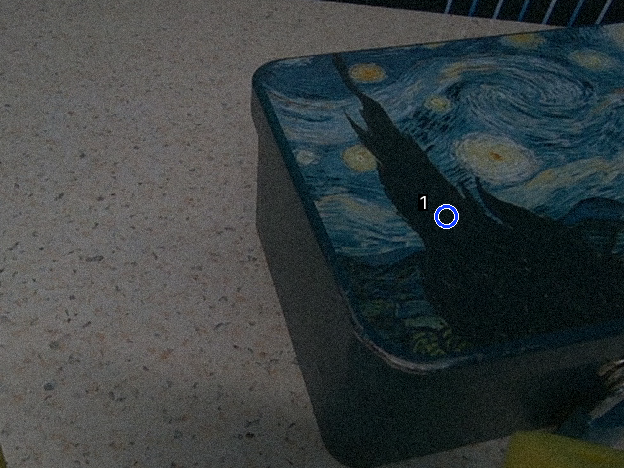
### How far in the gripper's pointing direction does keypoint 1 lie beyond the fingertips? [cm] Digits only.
5.8

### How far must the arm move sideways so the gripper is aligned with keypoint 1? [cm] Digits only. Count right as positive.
5.2

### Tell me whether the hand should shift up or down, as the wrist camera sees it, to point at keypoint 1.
up

